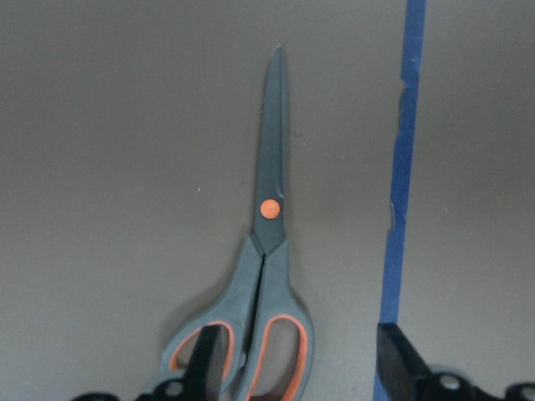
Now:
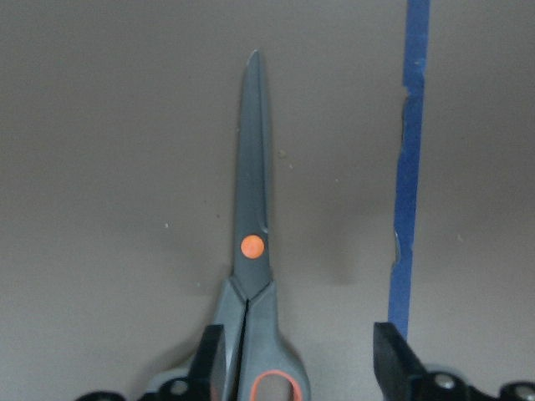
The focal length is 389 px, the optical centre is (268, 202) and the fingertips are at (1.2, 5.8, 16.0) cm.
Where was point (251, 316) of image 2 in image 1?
[267, 268]
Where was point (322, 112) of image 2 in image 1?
[332, 99]
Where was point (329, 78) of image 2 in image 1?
[339, 70]
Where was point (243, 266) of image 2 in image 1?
[262, 225]
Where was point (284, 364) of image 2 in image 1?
[293, 311]
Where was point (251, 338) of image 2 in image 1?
[266, 287]
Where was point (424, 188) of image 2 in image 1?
[416, 165]
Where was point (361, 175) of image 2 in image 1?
[363, 153]
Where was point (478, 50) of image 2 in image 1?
[465, 51]
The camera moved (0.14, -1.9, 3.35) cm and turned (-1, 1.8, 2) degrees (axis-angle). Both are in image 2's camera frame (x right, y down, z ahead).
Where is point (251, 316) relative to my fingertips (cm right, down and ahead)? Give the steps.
Same point in image 1: (267, 268)
Lens distortion: small
Corrected for the turn = (267, 268) rotated by (1, -1.8, -2) degrees = (257, 261)
Parallax in y = 261 - 316 = -55 px
Pixels from centre = 261 - 202 = 59 px
Depth = (focal length * move down - pixels from centre * move ahead) / parallax = (389 * (-1.9) - 59 * 3.35) / (-55) = (-739.1 - 197.65) / (-55) = -936.75 / (-55) = 17.0 cm
Right of the camera = (x - centre x) * depth / focal length = (251 - 268) * 17.0 / 389 = -0.7 cm
Down from the camera = (y - centre y) * depth / focal length = (316 - 202) * 17.0 / 389 = 5.0 cm
From the fingertips = (right, down, depth) - fingertips = (-0.7, 5.0, 17.0) - (1.2, 5.8, 16.0) = (-1.9, -0.8, 1.0) cm
If I closed now, would that point be between the fingertips? maybe
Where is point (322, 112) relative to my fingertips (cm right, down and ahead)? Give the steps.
Same point in image 1: (332, 99)
Lens distortion: small
Corrected for the turn = (332, 99) rotated by (1, -1.8, -2) degrees = (316, 90)
Parallax in y = 90 - 112 = -22 px
Pixels from centre = 90 - 202 = -112 px
Depth = (focal length * move down - pixels from centre * move ahead) / parallax = (389 * (-1.9) - (-112) * 3.35) / (-22) = (-739.1 - (-375.2)) / (-22) = -363.9 / (-22) = 16.5 cm
Right of the camera = (x - centre x) * depth / focal length = (322 - 268) * 16.5 / 389 = 2.3 cm
Down from the camera = (y - centre y) * depth / focal length = (112 - 202) * 16.5 / 389 = -3.8 cm
From the fingertips = (right, down, depth) - fingertips = (2.3, -3.8, 16.5) - (1.2, 5.8, 16.0) = (1.1, -9.6, 0.5) cm
If I closed now, would that point be between the fingertips? no
